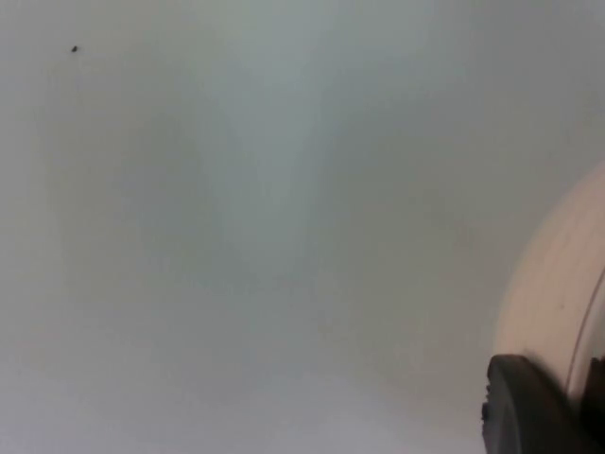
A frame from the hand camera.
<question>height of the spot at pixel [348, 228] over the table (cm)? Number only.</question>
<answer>0.0</answer>
